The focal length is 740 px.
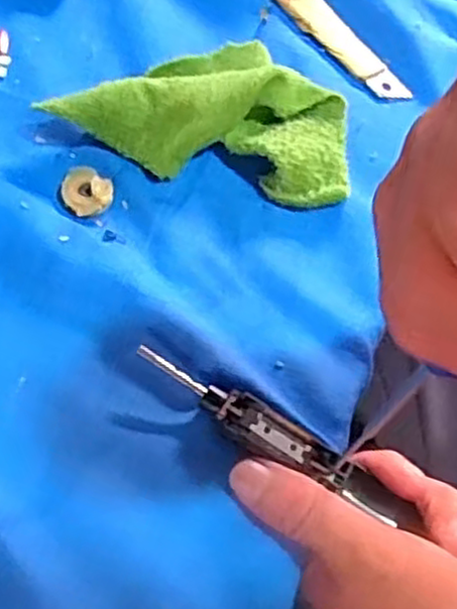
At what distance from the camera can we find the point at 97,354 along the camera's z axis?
30.9cm

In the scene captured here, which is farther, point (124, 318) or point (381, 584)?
point (124, 318)

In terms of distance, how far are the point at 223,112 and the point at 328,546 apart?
197 mm

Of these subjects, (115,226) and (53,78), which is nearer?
(115,226)

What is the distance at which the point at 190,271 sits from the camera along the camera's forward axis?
1.094 feet

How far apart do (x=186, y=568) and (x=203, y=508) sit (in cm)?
2.3

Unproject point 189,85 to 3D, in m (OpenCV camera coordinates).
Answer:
(-0.019, -0.103, 0.347)

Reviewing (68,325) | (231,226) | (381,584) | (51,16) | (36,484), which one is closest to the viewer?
(381,584)

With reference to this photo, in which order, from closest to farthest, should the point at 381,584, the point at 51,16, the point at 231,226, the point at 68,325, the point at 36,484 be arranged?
the point at 381,584 → the point at 36,484 → the point at 68,325 → the point at 231,226 → the point at 51,16

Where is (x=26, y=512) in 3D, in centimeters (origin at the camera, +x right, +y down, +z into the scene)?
(-7.7, 7.9, 27.6)

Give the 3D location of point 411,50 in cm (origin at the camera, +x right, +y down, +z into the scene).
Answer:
(9.6, -13.4, 39.8)

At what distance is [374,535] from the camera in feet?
0.871

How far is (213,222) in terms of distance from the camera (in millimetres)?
346

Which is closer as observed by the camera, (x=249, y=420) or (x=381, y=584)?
(x=381, y=584)

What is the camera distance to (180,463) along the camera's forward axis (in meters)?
0.293

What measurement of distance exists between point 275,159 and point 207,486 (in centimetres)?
15.1

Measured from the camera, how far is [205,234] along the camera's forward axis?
34.2 centimetres

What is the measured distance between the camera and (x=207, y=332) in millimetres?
316

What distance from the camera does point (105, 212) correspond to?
0.337 metres

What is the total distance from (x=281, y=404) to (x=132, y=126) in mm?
148

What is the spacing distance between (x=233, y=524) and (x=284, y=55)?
248 millimetres

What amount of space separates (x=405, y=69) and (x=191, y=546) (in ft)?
0.880

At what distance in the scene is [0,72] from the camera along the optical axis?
0.373 m
